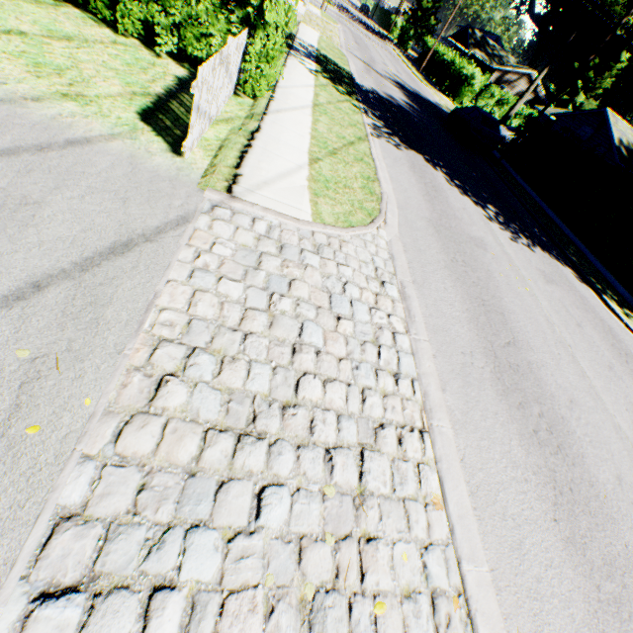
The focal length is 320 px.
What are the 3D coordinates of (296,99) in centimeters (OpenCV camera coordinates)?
(-59, -631, 920)

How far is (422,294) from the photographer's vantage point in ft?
18.4

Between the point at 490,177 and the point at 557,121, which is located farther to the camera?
the point at 557,121

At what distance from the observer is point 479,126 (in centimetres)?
1819

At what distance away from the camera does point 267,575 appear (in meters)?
2.19

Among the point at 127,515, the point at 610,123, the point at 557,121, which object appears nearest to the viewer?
the point at 127,515

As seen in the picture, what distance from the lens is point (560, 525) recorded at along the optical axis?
3693 millimetres

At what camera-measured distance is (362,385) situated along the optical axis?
12.0ft

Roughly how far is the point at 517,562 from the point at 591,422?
3.62 m

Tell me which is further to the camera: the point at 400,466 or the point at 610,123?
the point at 610,123

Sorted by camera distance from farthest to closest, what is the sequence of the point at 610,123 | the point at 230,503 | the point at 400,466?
the point at 610,123, the point at 400,466, the point at 230,503

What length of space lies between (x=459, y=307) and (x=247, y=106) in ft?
21.8

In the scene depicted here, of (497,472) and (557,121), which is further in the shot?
(557,121)

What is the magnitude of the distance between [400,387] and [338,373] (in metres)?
0.88

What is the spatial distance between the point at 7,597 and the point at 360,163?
8931 millimetres

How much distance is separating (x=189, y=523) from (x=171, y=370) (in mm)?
1215

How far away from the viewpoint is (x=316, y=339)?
12.3ft

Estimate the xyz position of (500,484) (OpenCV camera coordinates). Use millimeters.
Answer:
(2146, 1950, 3682)

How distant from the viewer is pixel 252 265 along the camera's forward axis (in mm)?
4105

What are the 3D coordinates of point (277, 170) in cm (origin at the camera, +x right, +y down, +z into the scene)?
(-73, -272, 591)

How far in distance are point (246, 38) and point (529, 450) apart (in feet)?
30.3

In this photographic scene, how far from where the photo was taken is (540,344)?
6.46m

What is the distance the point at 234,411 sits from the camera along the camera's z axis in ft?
9.23
